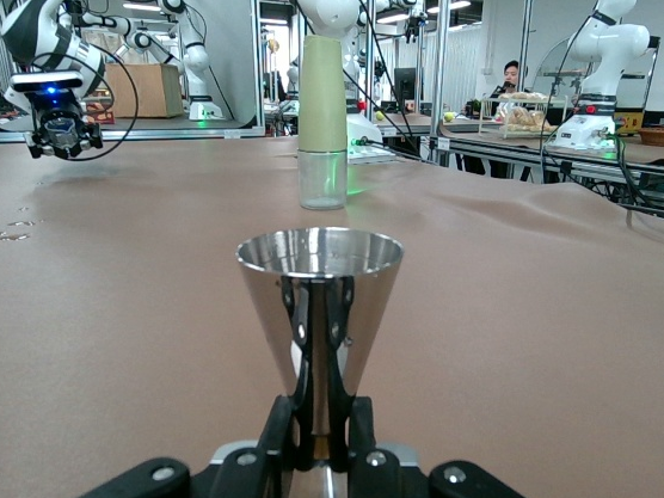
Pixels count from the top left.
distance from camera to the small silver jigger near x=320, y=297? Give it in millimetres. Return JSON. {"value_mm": 113}
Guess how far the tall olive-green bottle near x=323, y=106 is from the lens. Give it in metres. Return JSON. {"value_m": 0.633}
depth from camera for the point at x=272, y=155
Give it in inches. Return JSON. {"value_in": 49.7}
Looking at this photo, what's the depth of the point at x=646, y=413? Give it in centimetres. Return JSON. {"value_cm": 23.5}
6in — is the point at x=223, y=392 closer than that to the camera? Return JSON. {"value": false}
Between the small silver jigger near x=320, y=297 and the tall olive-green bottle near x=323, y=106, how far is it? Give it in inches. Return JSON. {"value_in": 22.0}
